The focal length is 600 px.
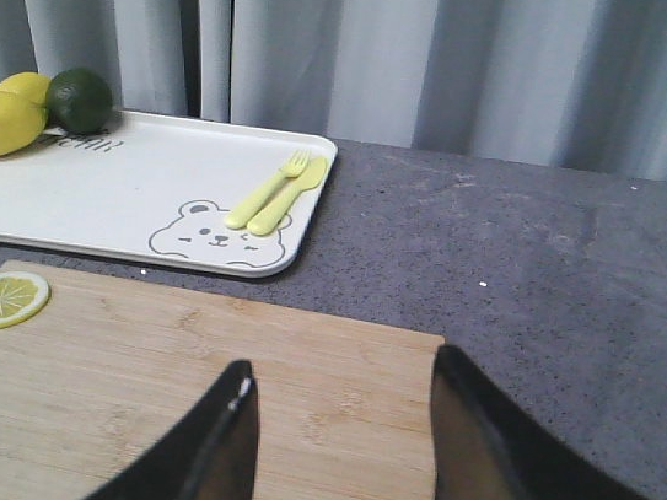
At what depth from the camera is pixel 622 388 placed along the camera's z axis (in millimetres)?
404

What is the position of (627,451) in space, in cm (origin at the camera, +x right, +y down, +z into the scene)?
(17.3, 11.9, 36.3)

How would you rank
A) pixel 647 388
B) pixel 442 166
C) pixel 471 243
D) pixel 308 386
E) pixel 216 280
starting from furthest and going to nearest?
1. pixel 442 166
2. pixel 471 243
3. pixel 216 280
4. pixel 647 388
5. pixel 308 386

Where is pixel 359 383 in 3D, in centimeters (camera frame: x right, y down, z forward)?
(1.6, 8.1, 37.1)

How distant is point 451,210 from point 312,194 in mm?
136

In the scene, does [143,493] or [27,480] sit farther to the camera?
[27,480]

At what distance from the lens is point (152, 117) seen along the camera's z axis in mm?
694

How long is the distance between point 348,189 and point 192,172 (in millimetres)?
158

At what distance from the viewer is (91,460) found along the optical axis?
319 mm

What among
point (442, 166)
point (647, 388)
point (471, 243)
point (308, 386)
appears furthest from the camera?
point (442, 166)

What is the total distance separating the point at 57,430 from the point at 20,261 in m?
0.20

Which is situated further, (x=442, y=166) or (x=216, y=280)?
(x=442, y=166)

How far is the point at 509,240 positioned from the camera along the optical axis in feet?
1.80

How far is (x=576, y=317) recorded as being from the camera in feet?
1.52

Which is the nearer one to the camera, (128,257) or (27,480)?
(27,480)

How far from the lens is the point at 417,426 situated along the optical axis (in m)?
0.35

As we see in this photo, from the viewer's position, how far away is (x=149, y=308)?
0.42 meters

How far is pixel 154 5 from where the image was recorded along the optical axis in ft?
2.21

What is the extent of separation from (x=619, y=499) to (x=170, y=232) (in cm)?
48.4

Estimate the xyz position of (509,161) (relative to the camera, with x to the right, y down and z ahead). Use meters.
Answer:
(0.201, -0.101, 0.690)

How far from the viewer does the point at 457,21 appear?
649 millimetres

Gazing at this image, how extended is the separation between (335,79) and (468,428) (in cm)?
69.4

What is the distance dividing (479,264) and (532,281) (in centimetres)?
4.5
